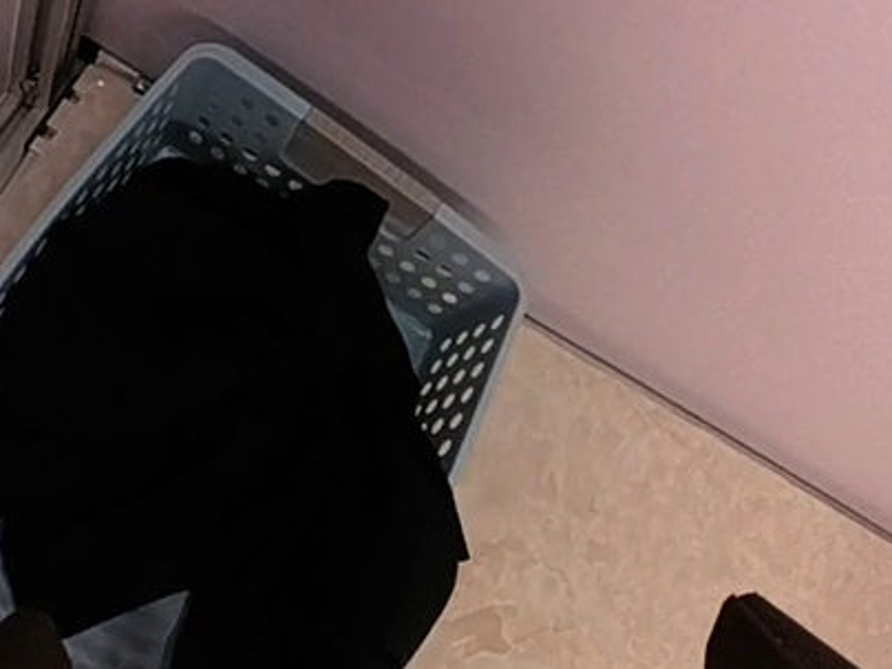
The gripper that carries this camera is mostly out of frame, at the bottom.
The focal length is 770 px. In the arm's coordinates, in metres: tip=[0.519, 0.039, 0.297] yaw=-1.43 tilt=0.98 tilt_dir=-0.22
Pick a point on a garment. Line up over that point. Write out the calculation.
Garment: pixel (184, 418)
Spot straight below the gripper: (96, 608)
Gap right in the image ≈ 0.019 m
Gap up in the image ≈ 0.077 m
Image right, in the arm's axes = (cos(yaw), sin(yaw)) = (cos(-1.43), sin(-1.43)) = (0.140, -0.990)
Image up, in the arm's axes = (-sin(yaw), cos(yaw)) = (0.990, 0.140)
Move = gap right × image right + gap up × image up = 0.019 × (0.140, -0.990) + 0.077 × (0.990, 0.140) = (0.079, -0.008) m
Goal = tip + move = (0.519, 0.039) + (0.079, -0.008) = (0.598, 0.031) m
Length of the move = √(0.079² + (-0.008)²) = 0.079 m
Lined up already (within 0.02 m)? 0.079 ≥ 0.02, so no
